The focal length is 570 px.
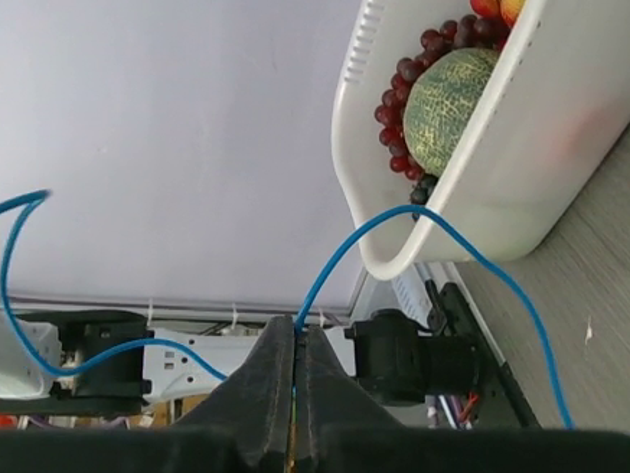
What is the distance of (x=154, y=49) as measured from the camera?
63.6cm

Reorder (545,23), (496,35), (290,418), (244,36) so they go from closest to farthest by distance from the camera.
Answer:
(290,418), (545,23), (496,35), (244,36)

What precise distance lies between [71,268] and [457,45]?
0.604m

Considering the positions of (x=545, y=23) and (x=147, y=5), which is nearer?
(x=545, y=23)

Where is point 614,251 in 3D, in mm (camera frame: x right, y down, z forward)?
(230, 12, 434)

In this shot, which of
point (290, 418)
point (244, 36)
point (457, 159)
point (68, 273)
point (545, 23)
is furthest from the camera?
point (68, 273)

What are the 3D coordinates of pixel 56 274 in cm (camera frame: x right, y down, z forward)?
(-37.8, 5.6, 81.7)

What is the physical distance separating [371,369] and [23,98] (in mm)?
494

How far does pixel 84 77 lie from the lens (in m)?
0.641

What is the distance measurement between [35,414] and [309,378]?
1.547ft

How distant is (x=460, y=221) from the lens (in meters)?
0.441

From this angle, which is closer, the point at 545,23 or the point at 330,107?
the point at 545,23

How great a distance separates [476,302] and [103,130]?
482mm

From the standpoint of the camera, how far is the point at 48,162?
0.702 m

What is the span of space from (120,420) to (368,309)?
0.452m

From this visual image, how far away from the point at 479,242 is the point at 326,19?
33.1 centimetres

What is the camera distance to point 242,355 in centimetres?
52.6

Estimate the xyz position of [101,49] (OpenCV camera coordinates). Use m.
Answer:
(-0.236, -0.206, 0.626)

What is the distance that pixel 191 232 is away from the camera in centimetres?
80.8

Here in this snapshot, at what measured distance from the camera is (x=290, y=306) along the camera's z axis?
94.0cm

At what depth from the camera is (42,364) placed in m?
0.442

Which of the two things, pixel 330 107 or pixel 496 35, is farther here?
pixel 330 107

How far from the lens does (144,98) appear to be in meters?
0.671
